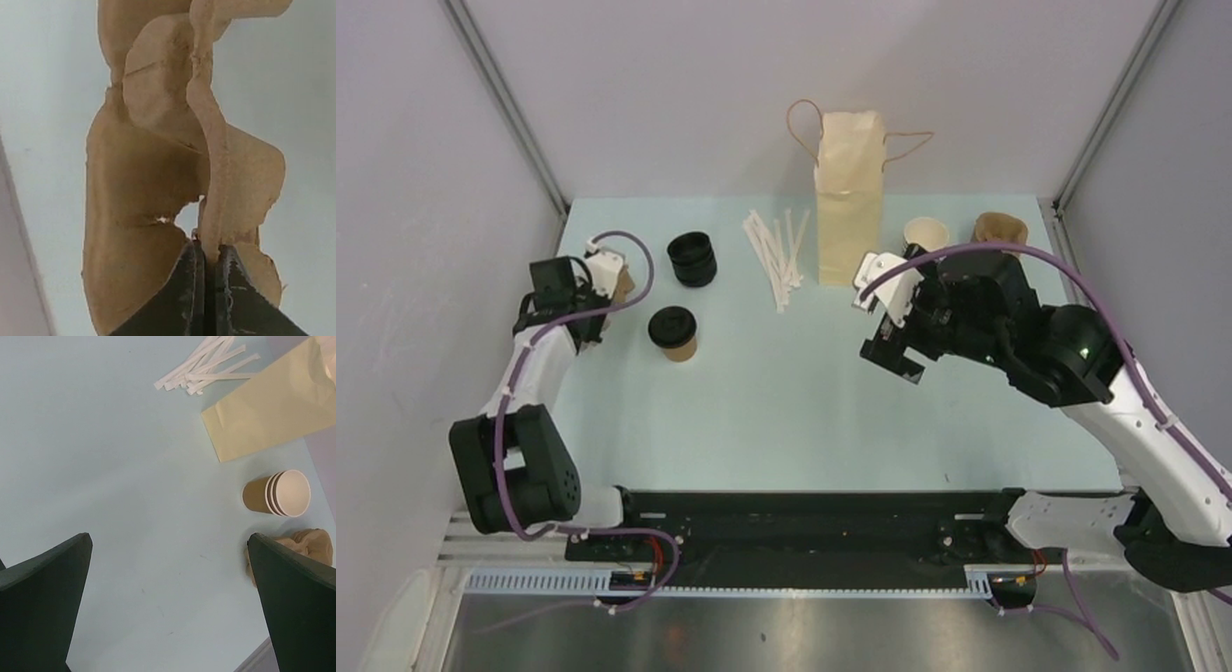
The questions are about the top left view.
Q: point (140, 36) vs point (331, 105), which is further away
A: Point (331, 105).
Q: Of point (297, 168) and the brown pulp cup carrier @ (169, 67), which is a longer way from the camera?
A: Point (297, 168).
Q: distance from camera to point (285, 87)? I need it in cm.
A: Around 24.1 centimeters.
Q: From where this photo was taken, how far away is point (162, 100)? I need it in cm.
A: Around 15.8 centimeters.
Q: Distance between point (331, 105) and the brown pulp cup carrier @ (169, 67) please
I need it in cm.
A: Around 11.0 centimeters.
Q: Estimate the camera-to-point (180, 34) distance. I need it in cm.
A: Around 15.2 centimeters.
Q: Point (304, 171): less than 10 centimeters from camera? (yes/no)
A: No.
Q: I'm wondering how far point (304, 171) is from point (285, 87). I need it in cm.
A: Around 4.2 centimeters.
